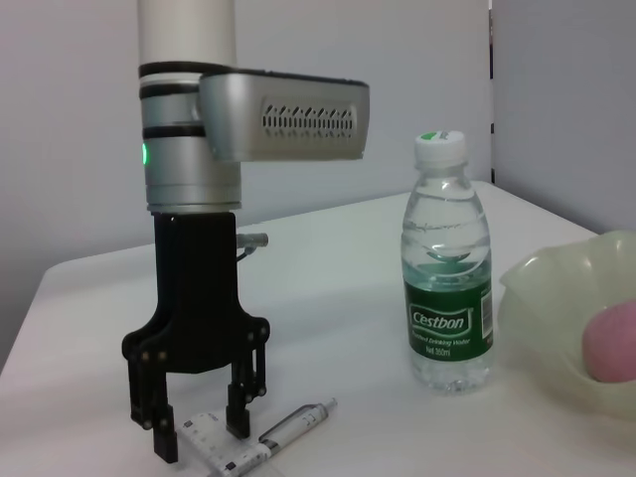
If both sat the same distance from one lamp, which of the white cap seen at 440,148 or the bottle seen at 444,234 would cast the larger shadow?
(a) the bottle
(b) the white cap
(a)

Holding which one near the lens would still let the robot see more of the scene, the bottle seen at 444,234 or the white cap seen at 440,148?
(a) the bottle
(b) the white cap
(b)

